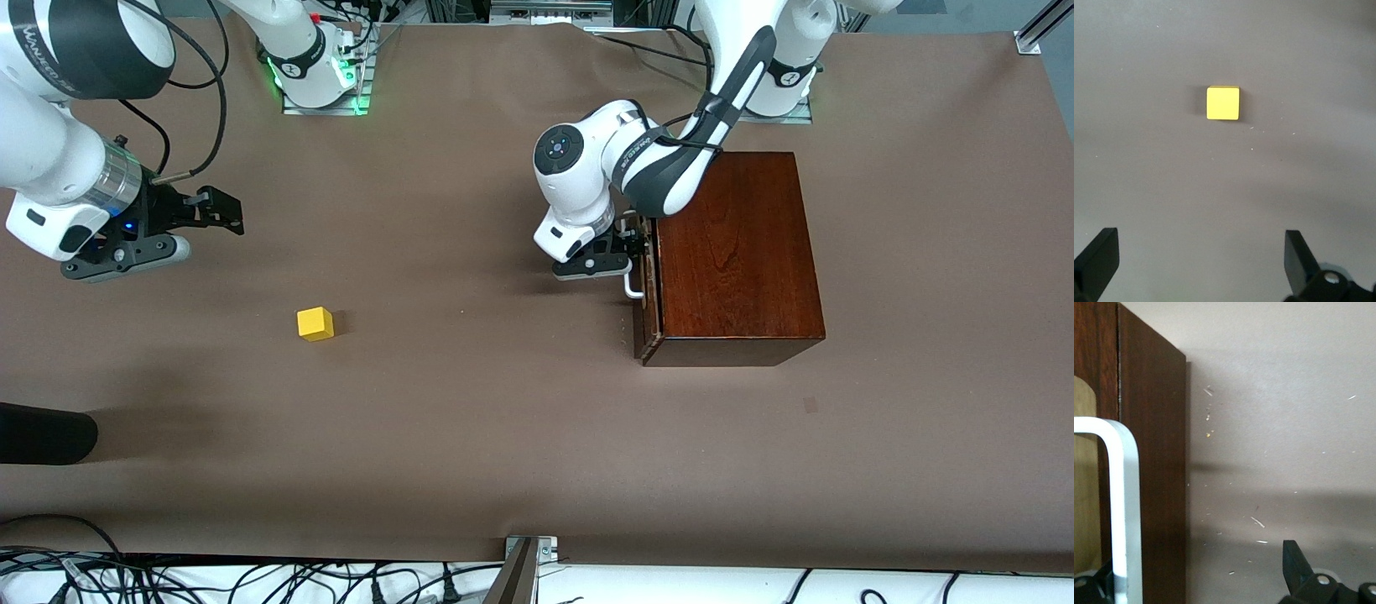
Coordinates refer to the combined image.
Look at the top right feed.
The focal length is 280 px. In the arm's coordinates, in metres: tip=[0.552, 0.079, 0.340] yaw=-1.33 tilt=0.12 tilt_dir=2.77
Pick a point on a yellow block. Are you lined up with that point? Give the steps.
Yellow block: at (1223, 103)
Spot straight below the gripper: (1228, 126)
Gap right in the image ≈ -0.004 m
Gap up in the image ≈ 0.045 m
Image right, in the arm's axes = (cos(yaw), sin(yaw)) = (cos(-1.33), sin(-1.33)) = (0.238, -0.971)
Image up, in the arm's axes = (-sin(yaw), cos(yaw)) = (0.971, 0.238)
Move = gap right · image right + gap up · image up = -0.004 · (0.238, -0.971) + 0.045 · (0.971, 0.238) = (0.043, 0.015) m
New position = tip + move = (0.552, 0.079) + (0.043, 0.015) = (0.595, 0.094) m
Length of the move = √(0.043² + 0.015²) = 0.046 m
Lined up (within 0.02 m)? 0.046 ≥ 0.02, so no
